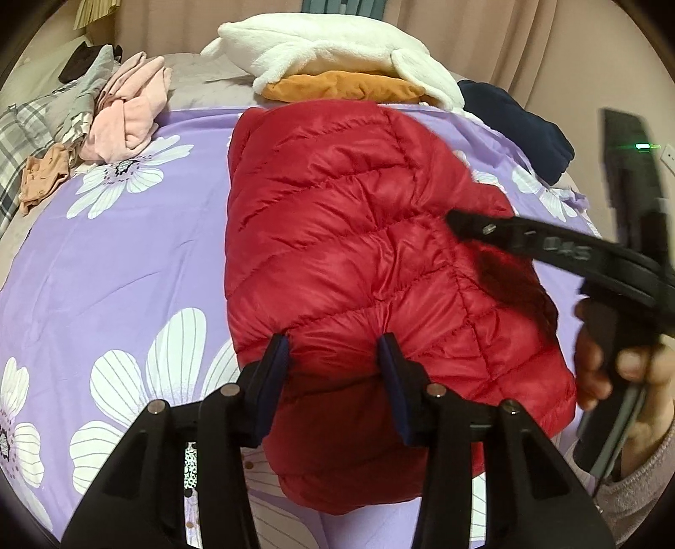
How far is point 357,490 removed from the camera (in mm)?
85

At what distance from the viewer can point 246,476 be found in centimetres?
12.7

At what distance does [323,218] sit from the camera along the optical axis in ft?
0.41

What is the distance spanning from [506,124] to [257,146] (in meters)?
0.57

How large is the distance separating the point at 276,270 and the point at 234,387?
59mm

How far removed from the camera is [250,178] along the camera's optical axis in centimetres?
14.4

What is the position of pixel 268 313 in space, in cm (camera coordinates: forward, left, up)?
(11.4, 3.1, -1.7)

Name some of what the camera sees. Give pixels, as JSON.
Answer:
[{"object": "purple floral bedsheet", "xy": [105, 253]}]

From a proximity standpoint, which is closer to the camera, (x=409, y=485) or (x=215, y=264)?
(x=409, y=485)

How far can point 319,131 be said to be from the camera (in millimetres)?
139

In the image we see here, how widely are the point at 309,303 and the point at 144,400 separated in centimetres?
15.9

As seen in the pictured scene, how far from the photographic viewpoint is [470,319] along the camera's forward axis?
0.12 metres

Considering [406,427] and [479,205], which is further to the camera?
[479,205]

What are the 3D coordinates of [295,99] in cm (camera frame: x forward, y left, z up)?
(37.1, 7.2, 30.5)

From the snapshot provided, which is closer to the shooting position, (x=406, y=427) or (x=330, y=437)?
(x=406, y=427)

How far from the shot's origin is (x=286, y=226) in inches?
4.90

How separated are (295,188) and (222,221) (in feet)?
0.55

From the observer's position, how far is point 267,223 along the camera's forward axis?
0.13 metres
